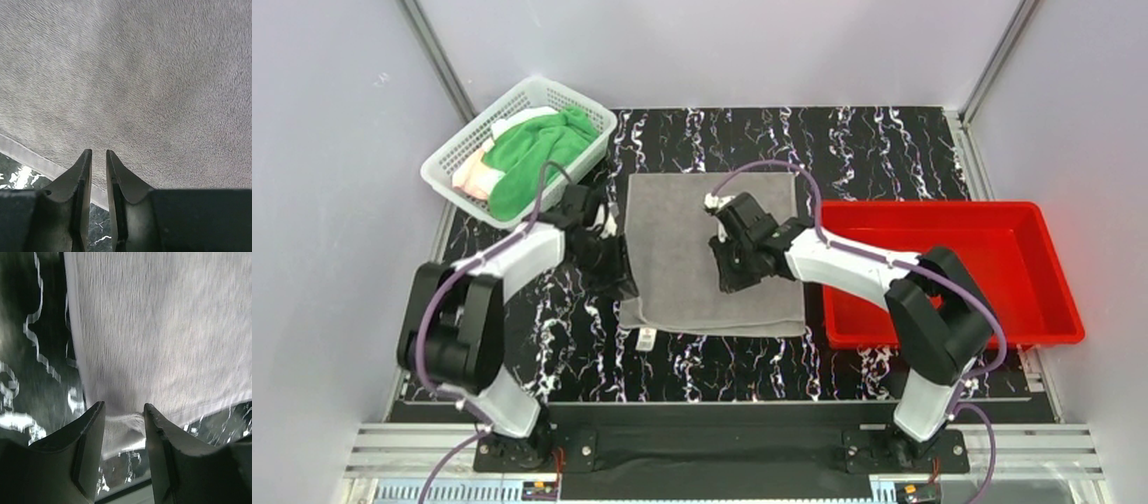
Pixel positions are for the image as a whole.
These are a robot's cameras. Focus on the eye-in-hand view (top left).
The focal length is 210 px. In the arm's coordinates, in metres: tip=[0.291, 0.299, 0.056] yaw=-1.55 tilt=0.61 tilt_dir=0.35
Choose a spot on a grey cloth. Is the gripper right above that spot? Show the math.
Grey cloth: at (114, 68)
Where the gripper would land: (109, 135)
Gap right in the picture: about 0.004 m
Gap up in the picture: about 0.060 m
Picture right, in the arm's axes = (cos(yaw), sin(yaw)) = (cos(-1.55), sin(-1.55)) = (0.021, -1.000)
Picture up, in the arm's axes = (-sin(yaw), cos(yaw)) = (1.000, 0.021)
Move = gap right * picture right + gap up * picture up = 0.004 * (0.021, -1.000) + 0.060 * (1.000, 0.021) = (0.060, -0.003) m
Goal = tip + move = (0.291, 0.299) + (0.060, -0.003) = (0.351, 0.296) m
Length of the move = sqrt(0.060^2 + (-0.003)^2) = 0.060 m
Lined up (within 0.02 m)? 0.060 >= 0.02, so no
